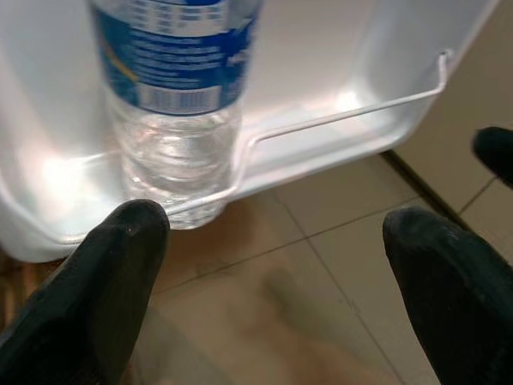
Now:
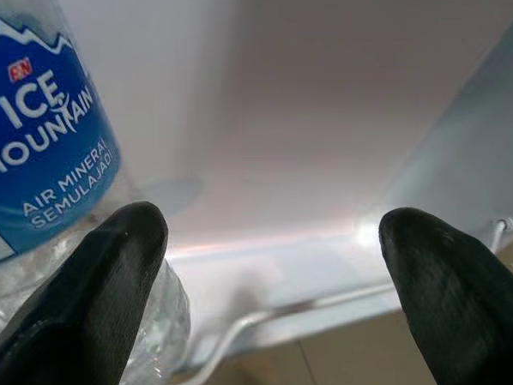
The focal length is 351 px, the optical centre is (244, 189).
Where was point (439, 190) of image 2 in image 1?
[394, 42]
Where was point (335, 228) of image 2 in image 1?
[316, 97]
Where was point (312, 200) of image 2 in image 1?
[290, 69]
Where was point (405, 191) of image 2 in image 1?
[367, 51]
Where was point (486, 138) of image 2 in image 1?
out of view
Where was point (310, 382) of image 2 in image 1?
[336, 282]
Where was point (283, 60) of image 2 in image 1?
out of view
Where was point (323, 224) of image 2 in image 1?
[305, 94]
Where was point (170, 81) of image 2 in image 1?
out of view
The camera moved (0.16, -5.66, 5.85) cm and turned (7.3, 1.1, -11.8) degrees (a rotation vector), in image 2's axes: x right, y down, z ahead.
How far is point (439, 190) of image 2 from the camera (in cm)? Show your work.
Same point in image 1: (394, 42)
Lens distortion: small
Without the rotation = (394, 42) rotated by (-7.3, -1.1, 11.8) degrees = (402, 124)
Parallax in y = 124 - 190 = -66 px
Pixels from centre = 124 - 189 = -65 px
Depth = (focal length * move down - pixels from centre * move ahead) / parallax = (351 * (-5.66) - (-65) * 5.85) / (-66) = (-1986.66 - (-380.25)) / (-66) = -1606.41 / (-66) = 24.3 cm
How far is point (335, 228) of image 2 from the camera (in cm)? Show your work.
Same point in image 1: (316, 97)
Lens distortion: small
Without the rotation = (316, 97) rotated by (-7.3, -1.1, 11.8) degrees = (320, 159)
Parallax in y = 159 - 228 = -69 px
Pixels from centre = 159 - 189 = -30 px
Depth = (focal length * move down - pixels from centre * move ahead) / parallax = (351 * (-5.66) - (-30) * 5.85) / (-69) = (-1986.66 - (-175.5)) / (-69) = -1811.16 / (-69) = 26.2 cm
